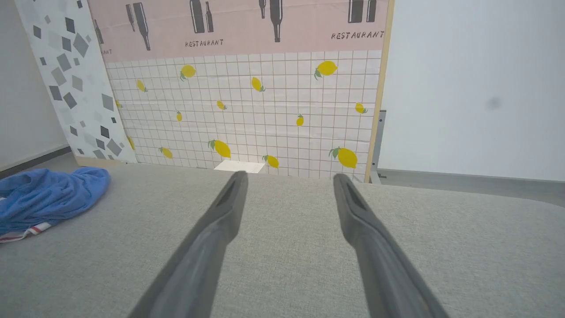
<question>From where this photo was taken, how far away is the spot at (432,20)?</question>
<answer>0.722 meters</answer>
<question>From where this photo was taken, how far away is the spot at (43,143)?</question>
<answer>1.432 meters</answer>
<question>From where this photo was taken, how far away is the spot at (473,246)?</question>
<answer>0.263 meters</answer>
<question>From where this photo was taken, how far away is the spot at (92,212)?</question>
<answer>0.348 meters</answer>
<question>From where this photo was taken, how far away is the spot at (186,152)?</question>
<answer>1.038 meters</answer>
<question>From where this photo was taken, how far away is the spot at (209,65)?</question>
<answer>0.829 meters</answer>
